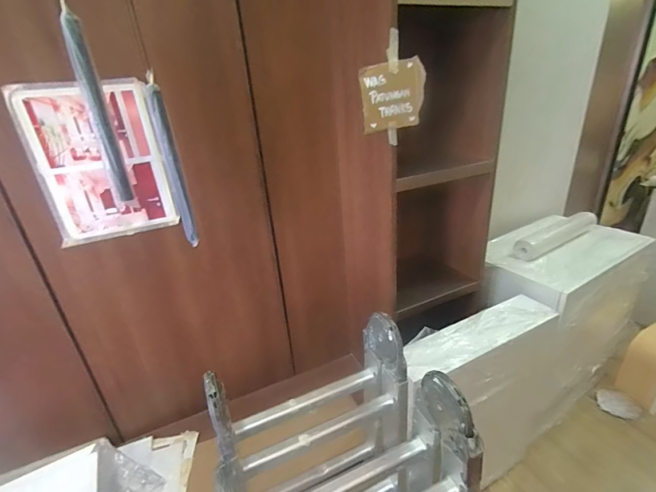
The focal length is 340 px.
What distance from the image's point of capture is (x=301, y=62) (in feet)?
3.894

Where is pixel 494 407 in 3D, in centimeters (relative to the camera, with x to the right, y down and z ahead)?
(67.0, 64.9, 136.7)

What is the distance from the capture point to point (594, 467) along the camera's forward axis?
5.438ft

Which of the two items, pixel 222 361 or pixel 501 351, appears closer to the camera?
pixel 501 351

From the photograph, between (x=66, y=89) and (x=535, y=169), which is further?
(x=535, y=169)

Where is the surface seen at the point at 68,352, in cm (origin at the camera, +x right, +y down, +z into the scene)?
(-93.5, 38.4, 122.5)

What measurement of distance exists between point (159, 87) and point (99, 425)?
122.8 cm

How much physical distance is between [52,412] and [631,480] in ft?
8.012

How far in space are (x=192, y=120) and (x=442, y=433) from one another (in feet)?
3.274

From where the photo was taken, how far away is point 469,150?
1.191m

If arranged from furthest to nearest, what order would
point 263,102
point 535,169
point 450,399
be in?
point 535,169 > point 263,102 > point 450,399

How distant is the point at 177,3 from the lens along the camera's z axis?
0.878 metres

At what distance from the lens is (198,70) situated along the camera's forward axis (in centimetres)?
95.4

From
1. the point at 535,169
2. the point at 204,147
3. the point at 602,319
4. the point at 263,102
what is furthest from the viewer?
the point at 535,169

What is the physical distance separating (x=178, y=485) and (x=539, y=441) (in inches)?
70.91

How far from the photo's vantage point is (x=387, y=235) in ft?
3.718

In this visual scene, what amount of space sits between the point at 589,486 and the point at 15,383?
247.1 centimetres

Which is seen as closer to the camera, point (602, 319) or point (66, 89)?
point (66, 89)

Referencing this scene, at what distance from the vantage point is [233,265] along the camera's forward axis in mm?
1309

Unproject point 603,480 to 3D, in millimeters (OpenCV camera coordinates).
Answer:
(1301, 1106, 1606)

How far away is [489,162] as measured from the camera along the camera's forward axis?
46.65 inches

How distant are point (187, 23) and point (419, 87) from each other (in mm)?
644

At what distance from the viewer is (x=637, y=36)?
1741 mm
